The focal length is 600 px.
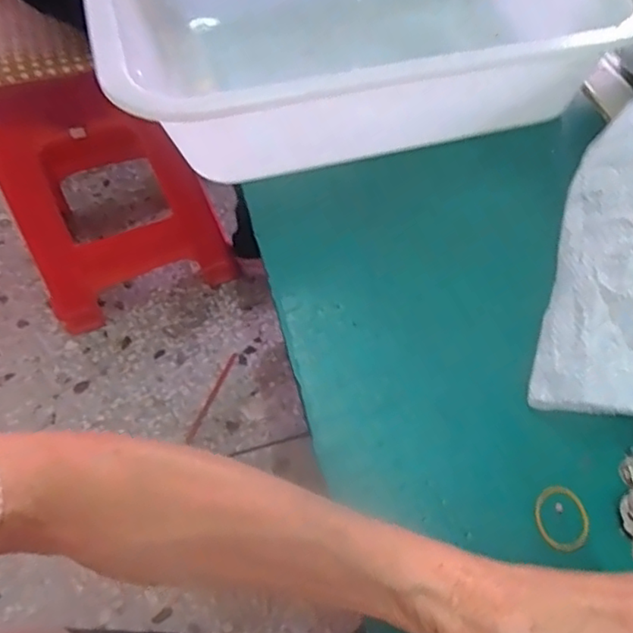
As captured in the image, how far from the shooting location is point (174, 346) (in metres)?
1.330

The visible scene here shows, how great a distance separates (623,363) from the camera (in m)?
0.297

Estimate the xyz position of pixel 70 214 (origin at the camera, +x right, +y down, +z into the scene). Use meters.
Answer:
(-0.615, -0.261, 1.659)

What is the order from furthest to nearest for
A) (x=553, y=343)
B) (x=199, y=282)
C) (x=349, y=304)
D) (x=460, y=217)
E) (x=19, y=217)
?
(x=199, y=282) > (x=19, y=217) > (x=460, y=217) > (x=349, y=304) > (x=553, y=343)

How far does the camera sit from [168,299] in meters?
1.401

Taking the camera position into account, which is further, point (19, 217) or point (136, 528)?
point (19, 217)

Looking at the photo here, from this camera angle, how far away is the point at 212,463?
0.291m

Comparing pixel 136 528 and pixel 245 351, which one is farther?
pixel 245 351

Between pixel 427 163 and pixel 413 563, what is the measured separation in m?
0.317

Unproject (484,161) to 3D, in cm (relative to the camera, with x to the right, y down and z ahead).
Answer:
(13.4, -12.2, 46.4)

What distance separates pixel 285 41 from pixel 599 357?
46.7 cm

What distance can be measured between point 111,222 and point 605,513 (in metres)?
1.470

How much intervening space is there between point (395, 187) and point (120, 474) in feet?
0.908

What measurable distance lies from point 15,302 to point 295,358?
1.266 meters

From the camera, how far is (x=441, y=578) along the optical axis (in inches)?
9.01

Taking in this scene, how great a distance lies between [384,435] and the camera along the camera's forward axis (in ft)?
1.085

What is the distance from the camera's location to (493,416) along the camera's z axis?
0.344 m

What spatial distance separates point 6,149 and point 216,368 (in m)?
0.526

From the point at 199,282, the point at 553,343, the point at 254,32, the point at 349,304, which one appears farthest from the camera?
the point at 199,282

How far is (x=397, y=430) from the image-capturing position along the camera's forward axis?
33.3 centimetres

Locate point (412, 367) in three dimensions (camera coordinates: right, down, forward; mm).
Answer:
(61, 32, 368)

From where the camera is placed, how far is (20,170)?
3.662 feet

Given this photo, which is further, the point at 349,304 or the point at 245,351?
the point at 245,351
